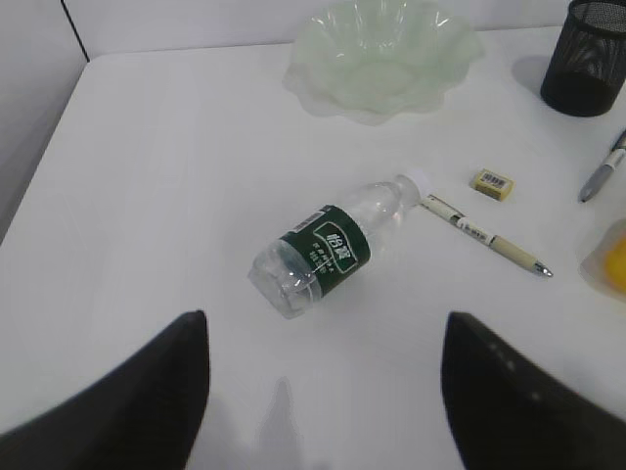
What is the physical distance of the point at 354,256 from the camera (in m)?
0.379

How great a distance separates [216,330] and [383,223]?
0.177 m

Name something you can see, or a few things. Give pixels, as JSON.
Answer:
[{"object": "water bottle", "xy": [323, 250]}]

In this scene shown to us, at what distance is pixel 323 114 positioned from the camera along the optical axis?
1.843 feet

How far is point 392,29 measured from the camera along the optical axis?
0.608 m

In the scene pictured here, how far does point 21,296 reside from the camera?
41.6cm

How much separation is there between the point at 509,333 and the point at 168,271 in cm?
28.7

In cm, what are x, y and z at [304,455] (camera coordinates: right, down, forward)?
(-0.6, 15.9, 32.3)

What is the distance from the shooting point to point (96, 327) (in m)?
0.393

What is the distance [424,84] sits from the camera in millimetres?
506

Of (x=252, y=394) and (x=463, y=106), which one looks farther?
(x=463, y=106)

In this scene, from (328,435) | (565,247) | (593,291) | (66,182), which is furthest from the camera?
(66,182)

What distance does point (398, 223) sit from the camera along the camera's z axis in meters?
0.450

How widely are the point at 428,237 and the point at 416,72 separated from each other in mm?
252

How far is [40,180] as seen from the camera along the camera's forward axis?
1.669ft

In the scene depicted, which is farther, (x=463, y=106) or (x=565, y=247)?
(x=463, y=106)

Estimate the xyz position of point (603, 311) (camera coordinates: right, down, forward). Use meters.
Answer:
(0.229, 0.075, 0.383)

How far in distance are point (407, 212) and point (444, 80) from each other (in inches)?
6.88
